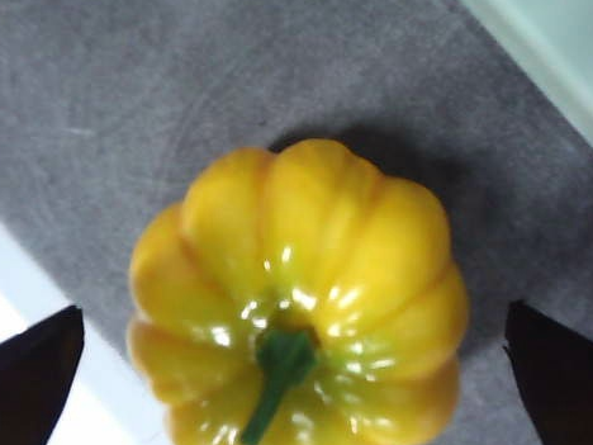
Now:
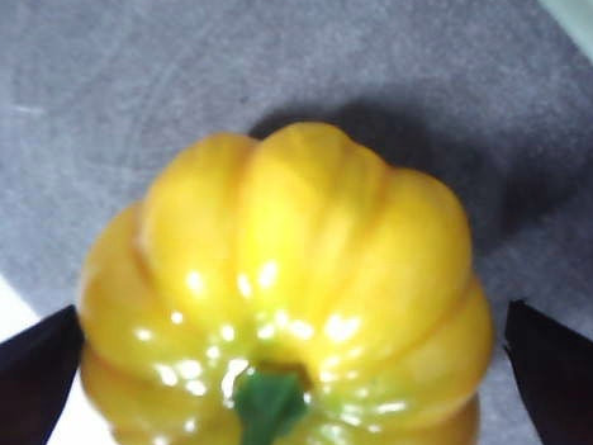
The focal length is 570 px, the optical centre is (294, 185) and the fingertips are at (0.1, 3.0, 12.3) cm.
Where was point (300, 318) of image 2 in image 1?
[311, 288]
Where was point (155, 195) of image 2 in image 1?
[196, 193]
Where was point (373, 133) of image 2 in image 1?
[372, 151]
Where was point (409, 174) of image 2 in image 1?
[398, 179]
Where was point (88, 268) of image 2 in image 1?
[139, 252]
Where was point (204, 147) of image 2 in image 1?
[233, 157]
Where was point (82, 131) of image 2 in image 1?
[126, 149]
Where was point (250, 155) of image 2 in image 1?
[271, 163]
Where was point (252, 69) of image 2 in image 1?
[271, 98]
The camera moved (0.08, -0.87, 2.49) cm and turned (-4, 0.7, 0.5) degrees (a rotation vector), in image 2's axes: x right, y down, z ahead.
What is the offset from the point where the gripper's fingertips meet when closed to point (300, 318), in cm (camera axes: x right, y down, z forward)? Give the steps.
In image 1: (311, 288)
Lens distortion: small
Corrected for the turn = (311, 288) rotated by (4, -0.7, -0.5) degrees = (305, 247)
Parallax in y = 247 - 318 = -71 px
Pixels from centre = 247 - 185 = 62 px
Depth = (focal length * move down - pixels from centre * move ahead) / parallax = (570 * (-0.87) - 62 * 2.49) / (-71) = (-495.9 - 154.38) / (-71) = -650.28 / (-71) = 9.2 cm
Right of the camera = (x - centre x) * depth / focal length = (300 - 294) * 9.2 / 570 = 0.1 cm
Down from the camera = (y - centre y) * depth / focal length = (318 - 185) * 9.2 / 570 = 2.1 cm
From the fingertips = (right, down, depth) - fingertips = (0.1, 2.1, 9.2) - (0.1, 3.0, 12.3) = (0.0, -0.9, -3.1) cm
Between the fingers? no
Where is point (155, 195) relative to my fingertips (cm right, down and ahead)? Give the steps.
In image 1: (196, 193)
Lens distortion: small
Corrected for the turn = (196, 193) rotated by (4, -0.7, -0.5) degrees = (189, 154)
Parallax in y = 154 - 195 = -41 px
Pixels from centre = 154 - 185 = -31 px
Depth = (focal length * move down - pixels from centre * move ahead) / parallax = (570 * (-0.87) - (-31) * 2.49) / (-41) = (-495.9 - (-77.19)) / (-41) = -418.71 / (-41) = 10.2 cm
Right of the camera = (x - centre x) * depth / focal length = (155 - 294) * 10.2 / 570 = -2.5 cm
Down from the camera = (y - centre y) * depth / focal length = (195 - 185) * 10.2 / 570 = 0.2 cm
From the fingertips = (right, down, depth) - fingertips = (-2.5, 0.2, 10.2) - (0.1, 3.0, 12.3) = (-2.6, -2.8, -2.1) cm
Between the fingers? no
